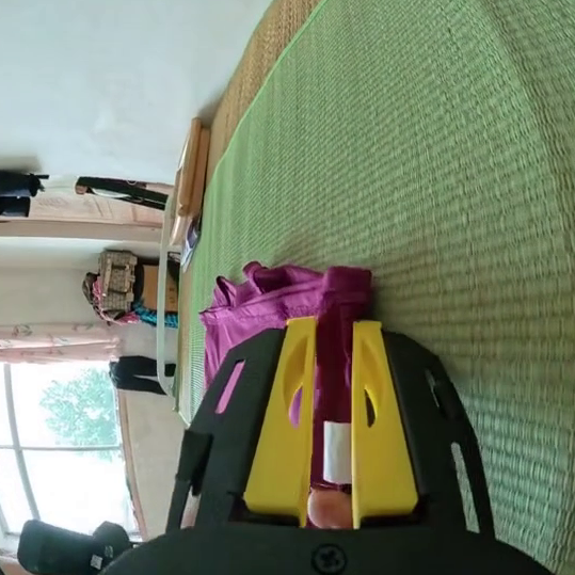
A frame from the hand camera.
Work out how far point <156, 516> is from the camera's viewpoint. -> 3097 millimeters
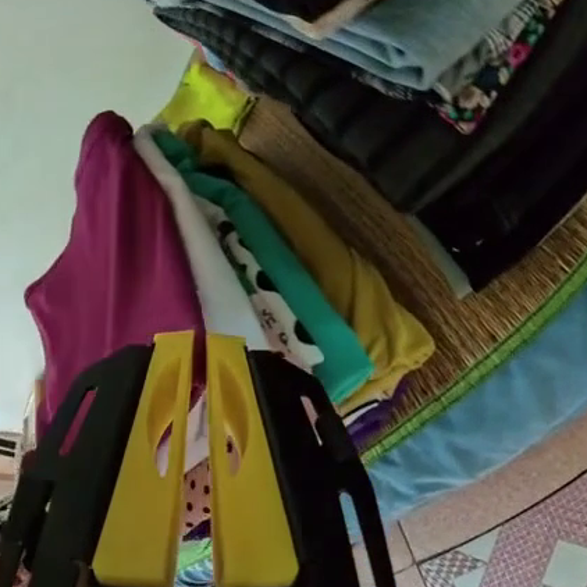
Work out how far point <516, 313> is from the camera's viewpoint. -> 323 millimeters
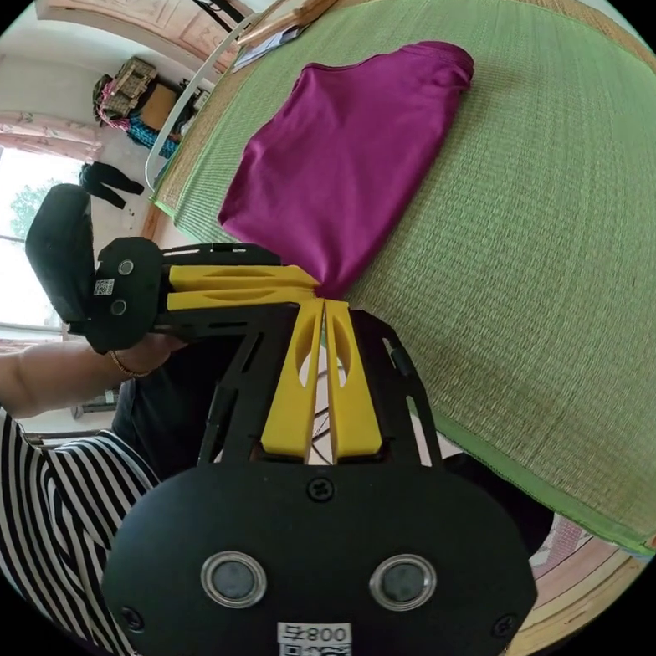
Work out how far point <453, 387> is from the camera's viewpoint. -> 190 millimeters
